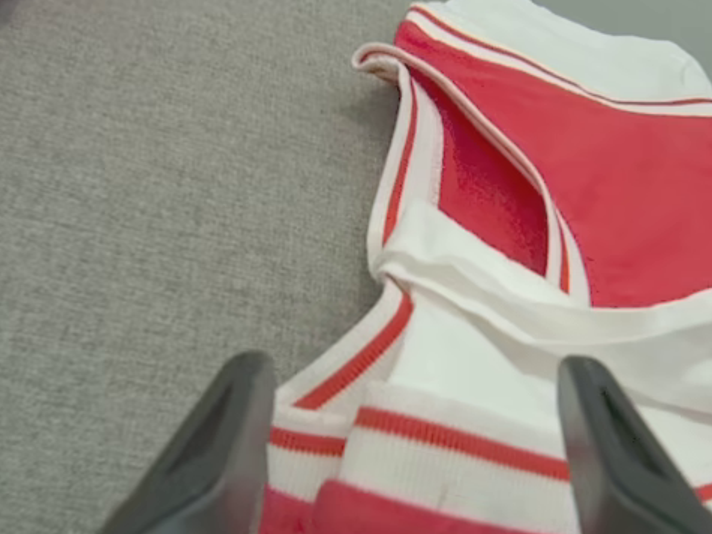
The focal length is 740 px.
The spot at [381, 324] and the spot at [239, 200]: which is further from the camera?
spot at [239, 200]
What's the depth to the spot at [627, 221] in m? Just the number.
0.237
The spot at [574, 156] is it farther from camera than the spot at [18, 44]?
Yes
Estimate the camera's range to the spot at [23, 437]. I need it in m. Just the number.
0.140
